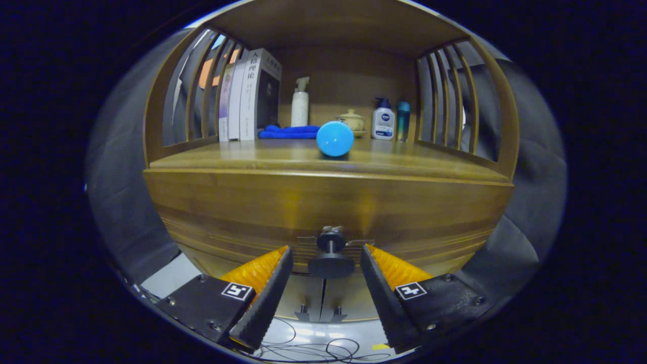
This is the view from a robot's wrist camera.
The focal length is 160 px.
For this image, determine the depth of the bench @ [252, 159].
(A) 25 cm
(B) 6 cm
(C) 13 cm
(C) 13 cm
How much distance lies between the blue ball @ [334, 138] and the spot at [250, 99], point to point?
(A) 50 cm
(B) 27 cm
(B) 27 cm
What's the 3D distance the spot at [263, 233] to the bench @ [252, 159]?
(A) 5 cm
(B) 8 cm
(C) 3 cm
(B) 8 cm
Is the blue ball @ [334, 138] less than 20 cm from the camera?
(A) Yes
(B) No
(A) Yes
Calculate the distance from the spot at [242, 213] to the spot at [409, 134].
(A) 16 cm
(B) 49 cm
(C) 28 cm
(B) 49 cm
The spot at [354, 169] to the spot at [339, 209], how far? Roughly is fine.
4 cm
